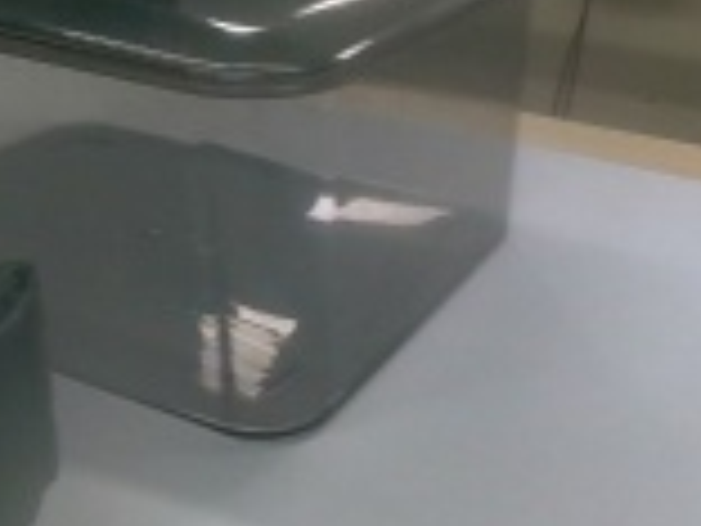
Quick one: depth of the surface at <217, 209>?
9.3 inches

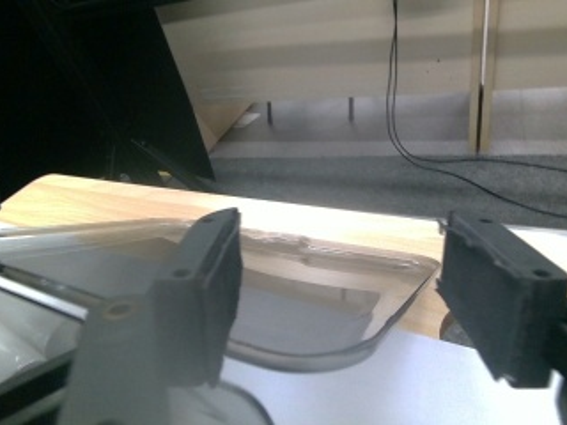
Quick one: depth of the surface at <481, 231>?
3.2 inches

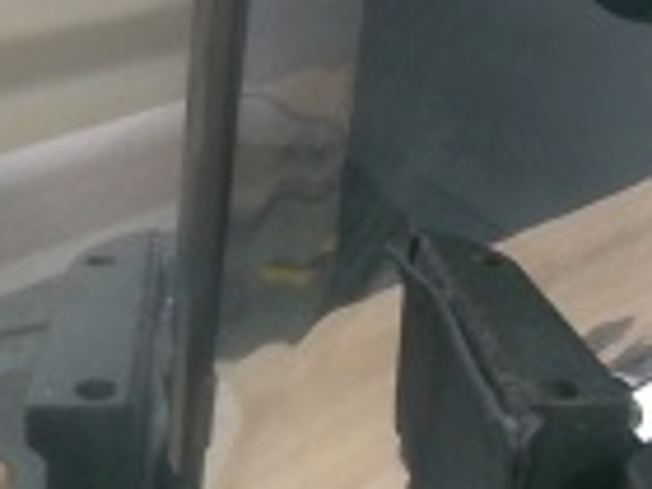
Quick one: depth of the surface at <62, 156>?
76.2 inches

